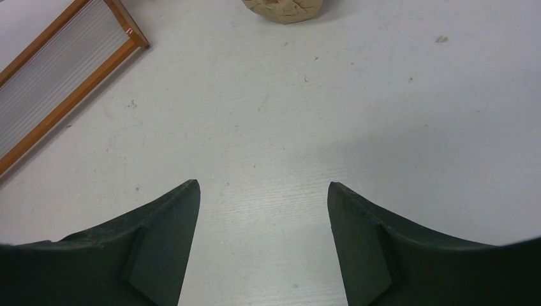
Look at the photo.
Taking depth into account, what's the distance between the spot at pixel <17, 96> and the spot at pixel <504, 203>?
715 millimeters.

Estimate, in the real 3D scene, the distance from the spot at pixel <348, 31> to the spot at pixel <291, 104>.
109 millimeters.

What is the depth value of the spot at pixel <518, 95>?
251 millimeters.

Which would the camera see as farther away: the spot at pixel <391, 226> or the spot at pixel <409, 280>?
The spot at pixel <391, 226>.

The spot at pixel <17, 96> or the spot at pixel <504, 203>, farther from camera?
The spot at pixel <17, 96>.

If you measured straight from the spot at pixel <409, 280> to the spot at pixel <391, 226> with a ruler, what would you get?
22 millimeters.

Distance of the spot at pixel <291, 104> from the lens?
322 millimeters.

